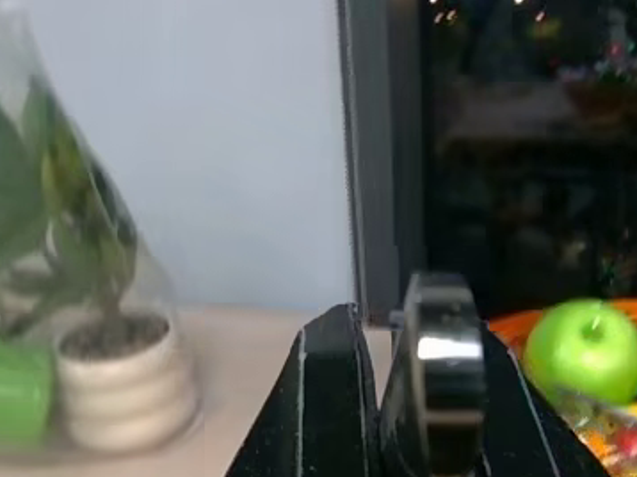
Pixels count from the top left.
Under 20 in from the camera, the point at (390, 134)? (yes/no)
no
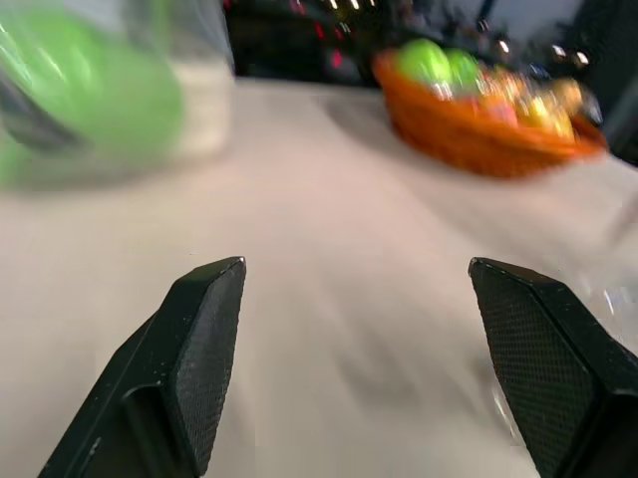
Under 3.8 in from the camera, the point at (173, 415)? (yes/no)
yes
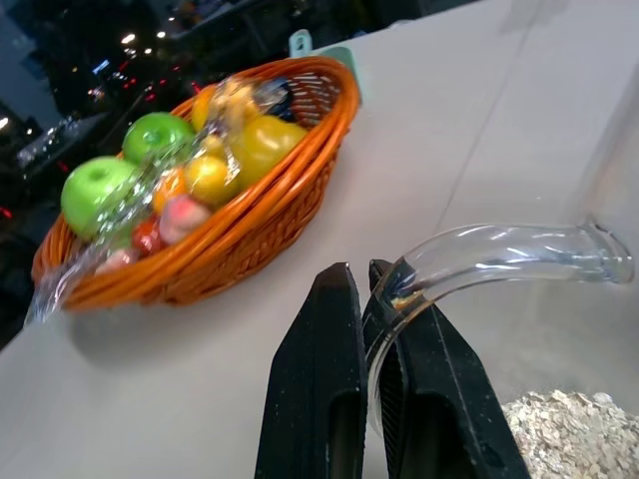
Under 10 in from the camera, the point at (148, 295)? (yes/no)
yes
